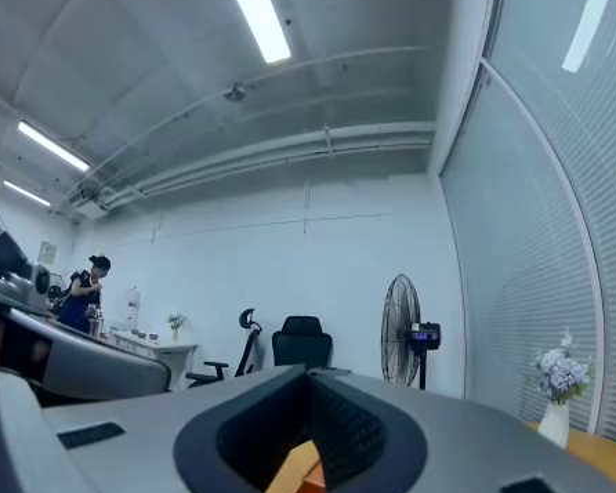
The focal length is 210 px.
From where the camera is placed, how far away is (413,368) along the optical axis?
1139 millimetres

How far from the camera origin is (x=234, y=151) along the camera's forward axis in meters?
2.183

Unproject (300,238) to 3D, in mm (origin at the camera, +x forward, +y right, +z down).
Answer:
(2263, -83, -92)

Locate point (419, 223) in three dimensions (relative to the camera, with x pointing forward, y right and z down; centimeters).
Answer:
(195.6, 111.7, -24.7)

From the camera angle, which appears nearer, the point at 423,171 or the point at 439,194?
the point at 439,194

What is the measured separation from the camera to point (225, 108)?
2.488 m

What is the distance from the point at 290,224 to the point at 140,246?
285.5cm

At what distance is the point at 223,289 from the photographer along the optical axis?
229.3cm

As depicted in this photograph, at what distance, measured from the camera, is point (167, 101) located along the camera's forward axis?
6.963 ft

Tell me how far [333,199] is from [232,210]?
1.343m

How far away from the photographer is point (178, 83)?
1935mm

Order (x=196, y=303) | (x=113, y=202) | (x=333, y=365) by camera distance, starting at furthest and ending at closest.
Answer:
(x=113, y=202), (x=196, y=303), (x=333, y=365)

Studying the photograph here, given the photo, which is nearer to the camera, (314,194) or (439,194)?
(439,194)

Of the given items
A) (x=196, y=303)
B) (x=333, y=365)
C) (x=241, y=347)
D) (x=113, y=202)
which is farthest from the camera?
(x=113, y=202)

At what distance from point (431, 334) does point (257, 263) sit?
1818mm

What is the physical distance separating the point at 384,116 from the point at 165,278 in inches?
145.49

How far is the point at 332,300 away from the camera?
1.932 metres

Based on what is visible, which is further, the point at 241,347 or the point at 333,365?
the point at 241,347

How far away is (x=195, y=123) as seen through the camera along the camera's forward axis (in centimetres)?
264.5

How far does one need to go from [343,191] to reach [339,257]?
80.5 centimetres

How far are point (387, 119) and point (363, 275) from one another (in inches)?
77.39

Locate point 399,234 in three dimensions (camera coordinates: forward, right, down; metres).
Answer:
(1.978, 0.913, -0.131)

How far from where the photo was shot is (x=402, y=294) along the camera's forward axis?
4.123 ft
